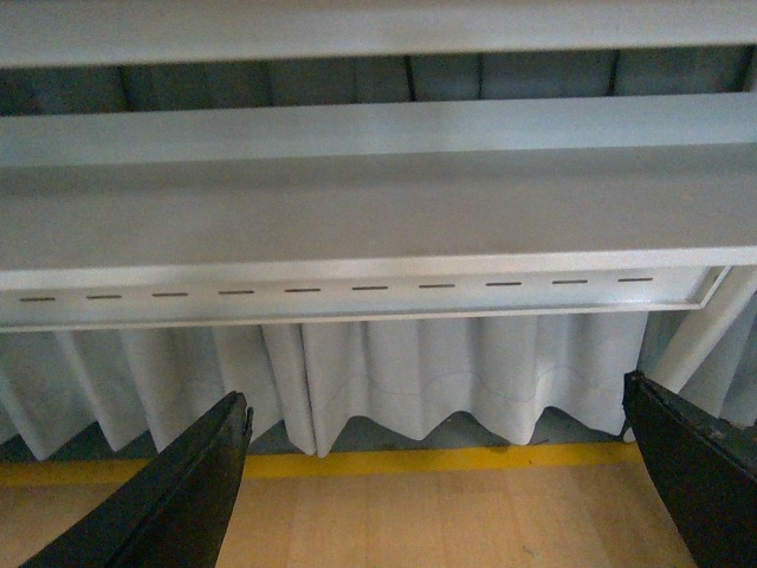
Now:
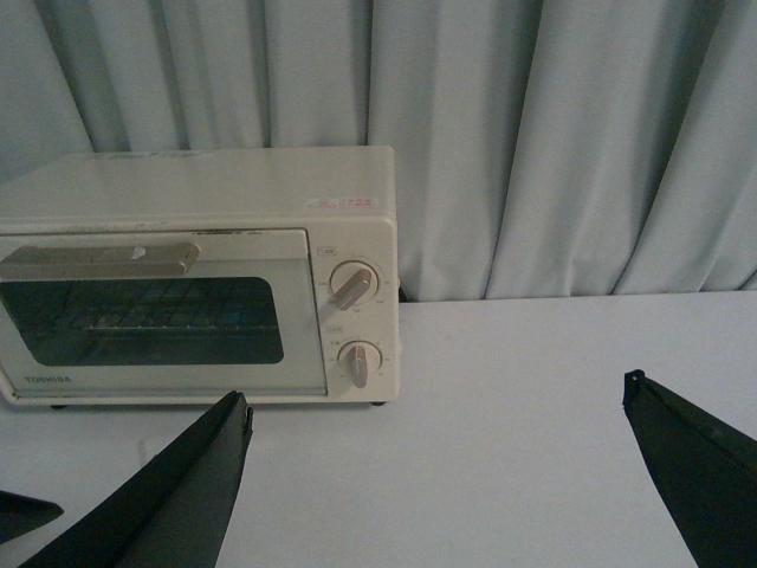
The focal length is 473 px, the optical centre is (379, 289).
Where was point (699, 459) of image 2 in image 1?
on the gripper
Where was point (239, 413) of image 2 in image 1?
on the gripper
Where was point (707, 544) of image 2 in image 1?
on the gripper
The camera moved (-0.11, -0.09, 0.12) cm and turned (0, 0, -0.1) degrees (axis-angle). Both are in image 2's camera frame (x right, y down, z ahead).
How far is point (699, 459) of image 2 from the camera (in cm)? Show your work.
In image 1: it moves with the camera, so can't triangulate
Depth ≈ 7.9 cm
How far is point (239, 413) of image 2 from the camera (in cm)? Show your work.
In image 1: it moves with the camera, so can't triangulate
Depth ≈ 9.7 cm
